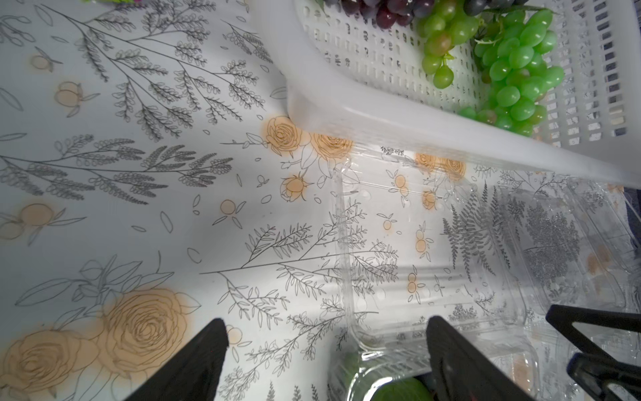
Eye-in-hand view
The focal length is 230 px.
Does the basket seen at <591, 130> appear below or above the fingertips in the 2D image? above
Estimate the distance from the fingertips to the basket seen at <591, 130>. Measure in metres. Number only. 0.322
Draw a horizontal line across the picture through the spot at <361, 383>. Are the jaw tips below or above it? above
